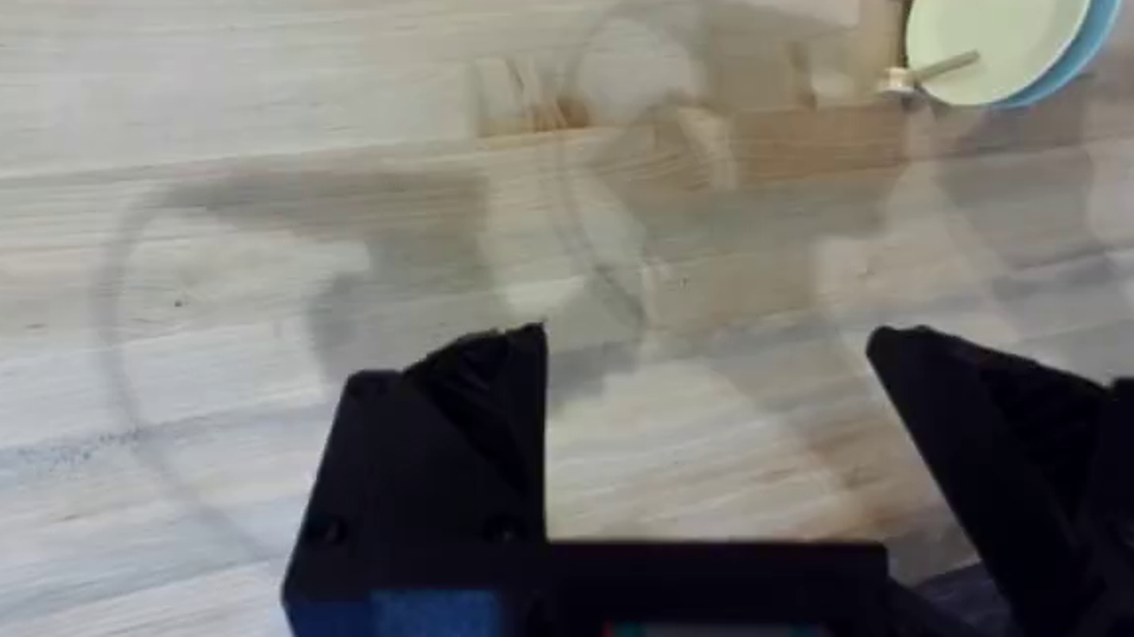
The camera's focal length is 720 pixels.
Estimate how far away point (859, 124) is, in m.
0.503
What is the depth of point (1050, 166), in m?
0.552
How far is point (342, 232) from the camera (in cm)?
41.3
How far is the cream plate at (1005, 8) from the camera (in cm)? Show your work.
Real size ≈ 10.7 cm
Edge pixels: (910, 17), (1083, 17)
Size in the image = 1083 - 910 = 173 px
Distance = focal length × real size / size in the image = 720 × 10.7 / 173 = 44.5 cm
